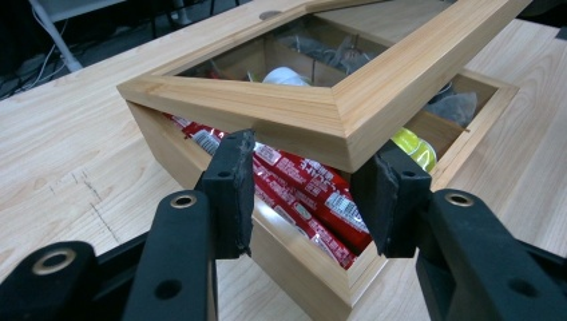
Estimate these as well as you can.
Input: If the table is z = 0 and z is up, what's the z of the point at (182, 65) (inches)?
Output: 3.2
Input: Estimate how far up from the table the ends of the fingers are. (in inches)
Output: 5.4
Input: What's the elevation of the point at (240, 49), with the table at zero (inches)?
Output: 2.9
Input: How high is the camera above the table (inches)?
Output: 8.4
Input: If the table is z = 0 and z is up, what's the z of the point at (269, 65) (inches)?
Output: 2.0
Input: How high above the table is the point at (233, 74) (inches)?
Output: 2.3
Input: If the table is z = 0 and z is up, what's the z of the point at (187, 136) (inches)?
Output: 2.9
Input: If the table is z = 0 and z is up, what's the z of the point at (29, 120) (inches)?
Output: 0.0
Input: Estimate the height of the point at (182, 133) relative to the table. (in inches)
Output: 2.9
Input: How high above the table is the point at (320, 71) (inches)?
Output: 2.7
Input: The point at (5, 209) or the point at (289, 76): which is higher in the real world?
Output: point at (289, 76)
